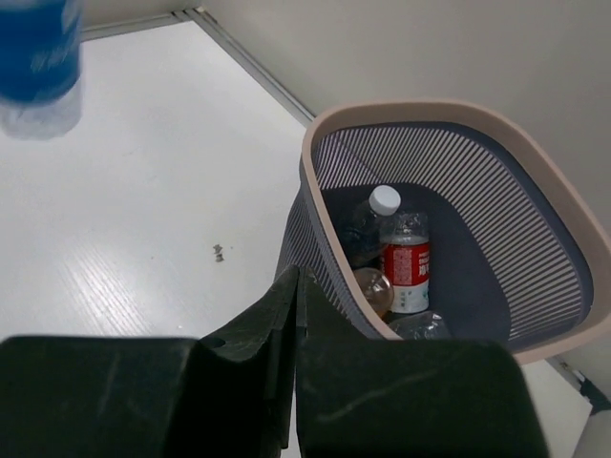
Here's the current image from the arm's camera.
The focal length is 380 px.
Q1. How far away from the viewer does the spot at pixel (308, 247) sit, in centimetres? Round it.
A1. approximately 31 centimetres

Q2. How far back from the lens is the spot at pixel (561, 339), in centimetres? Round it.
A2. approximately 26 centimetres

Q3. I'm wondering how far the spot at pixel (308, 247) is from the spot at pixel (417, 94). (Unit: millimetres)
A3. approximately 413 millimetres

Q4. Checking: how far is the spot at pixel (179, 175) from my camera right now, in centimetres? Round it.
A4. approximately 62 centimetres

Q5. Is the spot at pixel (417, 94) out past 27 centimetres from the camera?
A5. yes

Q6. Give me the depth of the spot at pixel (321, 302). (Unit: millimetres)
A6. approximately 103 millimetres

